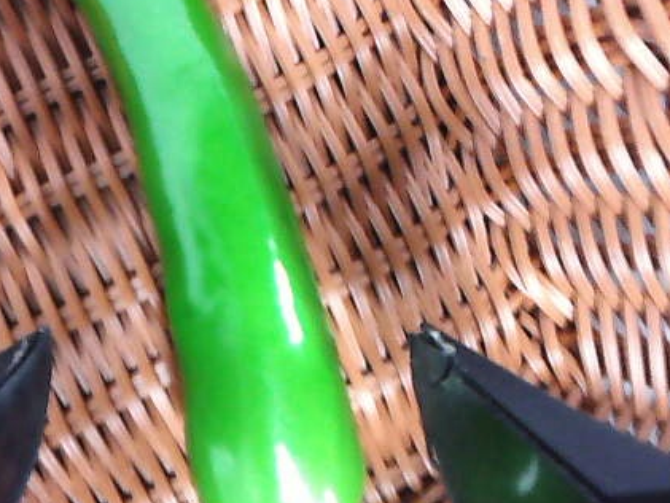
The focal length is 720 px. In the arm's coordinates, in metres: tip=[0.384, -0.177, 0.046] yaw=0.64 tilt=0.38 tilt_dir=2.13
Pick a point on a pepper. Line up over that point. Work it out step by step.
Pepper: pixel (223, 298)
Spot straight below the gripper: (234, 350)
Error right in the picture ≈ -0.002 m
Error up in the picture ≈ 0.010 m
Picture right, in the arm's axes = (cos(yaw), sin(yaw)) = (cos(0.64), sin(0.64)) = (0.802, 0.597)
Picture up, in the arm's axes = (-sin(yaw), cos(yaw)) = (-0.597, 0.802)
Move = error right × picture right + error up × picture up = -0.002 × (0.802, 0.597) + 0.010 × (-0.597, 0.802) = (-0.008, 0.007) m
Goal = tip + move = (0.384, -0.177) + (-0.008, 0.007) = (0.376, -0.170) m
Distance to move = √((-0.008)² + 0.007²) = 0.011 m
Lined up before moving (within 0.02 m)? 0.011 < 0.02, so yes
